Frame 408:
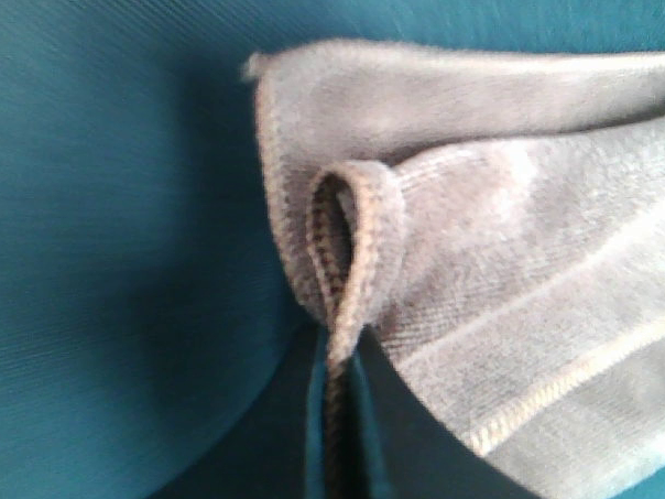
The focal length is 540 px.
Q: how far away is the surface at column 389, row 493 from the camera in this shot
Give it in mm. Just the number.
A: 62
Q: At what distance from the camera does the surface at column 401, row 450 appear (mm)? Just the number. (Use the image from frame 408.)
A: 73
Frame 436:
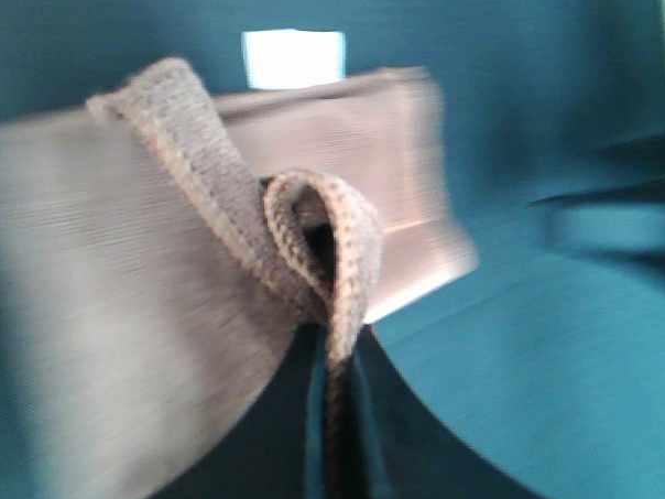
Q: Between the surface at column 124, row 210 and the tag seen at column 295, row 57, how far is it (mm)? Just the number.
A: 102
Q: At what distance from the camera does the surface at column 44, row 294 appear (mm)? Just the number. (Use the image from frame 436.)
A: 198
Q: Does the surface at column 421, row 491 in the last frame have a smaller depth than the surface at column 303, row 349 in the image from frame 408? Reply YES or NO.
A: YES
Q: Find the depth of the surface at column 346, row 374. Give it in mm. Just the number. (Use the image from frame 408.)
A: 98
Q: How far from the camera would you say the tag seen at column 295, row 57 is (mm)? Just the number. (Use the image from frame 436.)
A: 243
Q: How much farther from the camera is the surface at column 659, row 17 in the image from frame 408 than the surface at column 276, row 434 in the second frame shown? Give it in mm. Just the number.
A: 103
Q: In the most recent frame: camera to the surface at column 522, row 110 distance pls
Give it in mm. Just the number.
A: 322
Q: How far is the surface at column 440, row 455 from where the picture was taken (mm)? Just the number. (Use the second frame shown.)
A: 72
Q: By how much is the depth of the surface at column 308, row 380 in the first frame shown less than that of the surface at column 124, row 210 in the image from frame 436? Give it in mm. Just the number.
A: 118
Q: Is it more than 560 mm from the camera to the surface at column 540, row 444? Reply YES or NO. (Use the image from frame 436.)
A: NO
